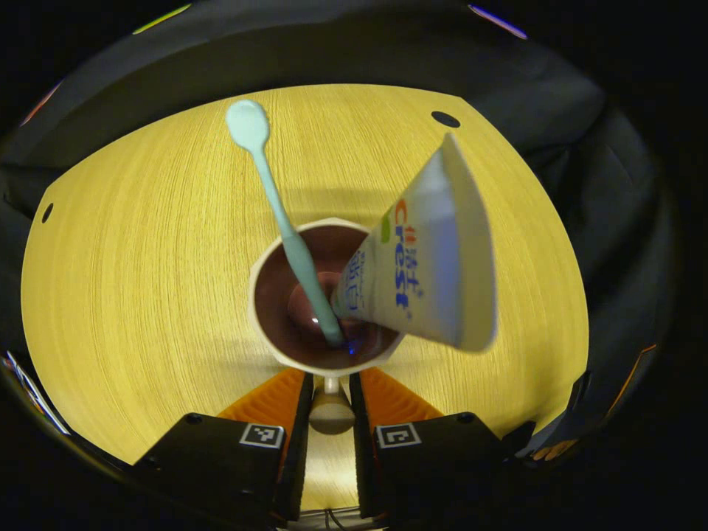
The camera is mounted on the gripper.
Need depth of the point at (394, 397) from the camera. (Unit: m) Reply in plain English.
The point at (394, 397) lies at roughly 0.090 m from the camera.
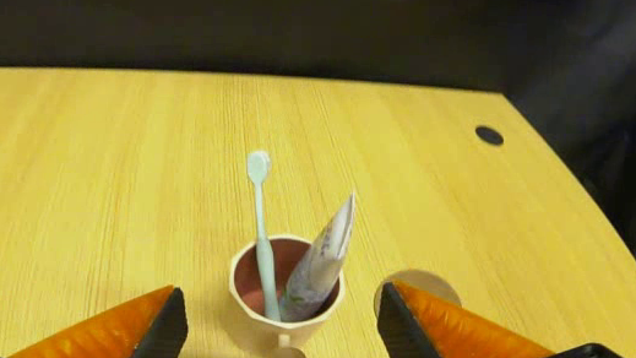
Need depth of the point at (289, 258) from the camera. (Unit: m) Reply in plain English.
The point at (289, 258) lies at roughly 0.259 m from the camera.
